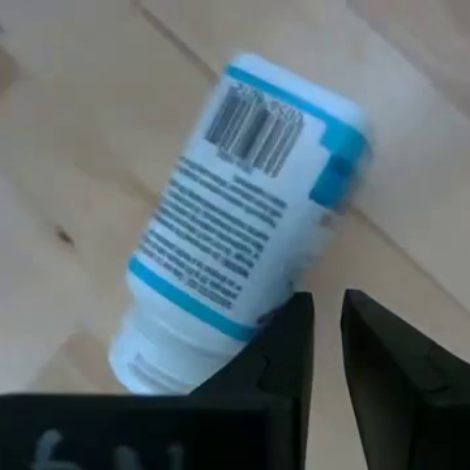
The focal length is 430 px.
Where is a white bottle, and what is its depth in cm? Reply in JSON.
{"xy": [238, 214], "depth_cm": 9.1}
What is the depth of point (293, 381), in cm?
6.2
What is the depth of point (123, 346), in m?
0.107
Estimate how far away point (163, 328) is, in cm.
9.8
